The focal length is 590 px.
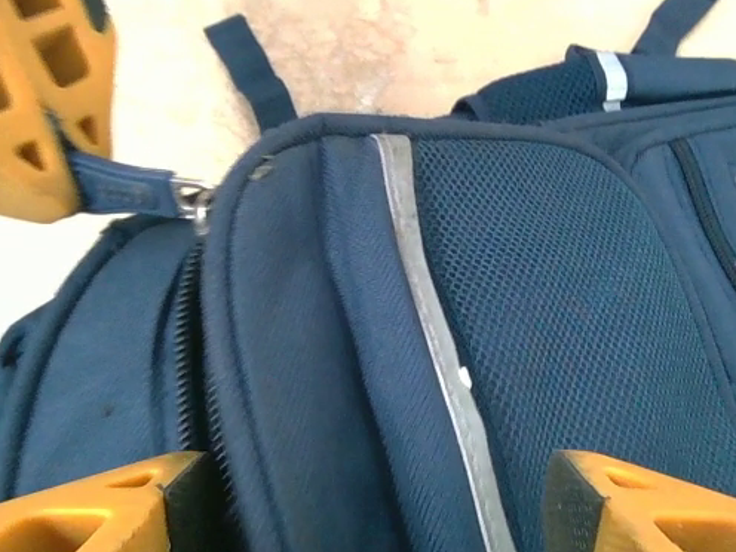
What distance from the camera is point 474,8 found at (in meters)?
0.363

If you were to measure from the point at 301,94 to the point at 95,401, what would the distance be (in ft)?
0.836

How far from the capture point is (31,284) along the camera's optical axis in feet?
0.942

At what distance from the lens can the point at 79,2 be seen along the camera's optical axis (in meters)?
0.117

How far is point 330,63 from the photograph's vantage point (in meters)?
0.343

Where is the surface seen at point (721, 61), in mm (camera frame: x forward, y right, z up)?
(289, 179, 108)

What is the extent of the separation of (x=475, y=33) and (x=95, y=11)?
281 millimetres

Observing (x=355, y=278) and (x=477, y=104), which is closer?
(x=355, y=278)

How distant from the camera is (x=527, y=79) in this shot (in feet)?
0.880

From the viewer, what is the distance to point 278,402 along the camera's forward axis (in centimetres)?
9.7

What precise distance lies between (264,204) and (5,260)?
0.243 m

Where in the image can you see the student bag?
(529, 301)

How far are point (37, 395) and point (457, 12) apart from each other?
329 millimetres

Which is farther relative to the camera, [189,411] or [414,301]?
[414,301]

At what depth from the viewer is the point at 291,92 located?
0.334m

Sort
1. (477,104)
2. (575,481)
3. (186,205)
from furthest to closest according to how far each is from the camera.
1. (477,104)
2. (186,205)
3. (575,481)

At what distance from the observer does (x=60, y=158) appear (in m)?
0.115

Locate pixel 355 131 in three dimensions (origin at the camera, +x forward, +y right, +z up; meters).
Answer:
(0.131, -0.003, 0.032)
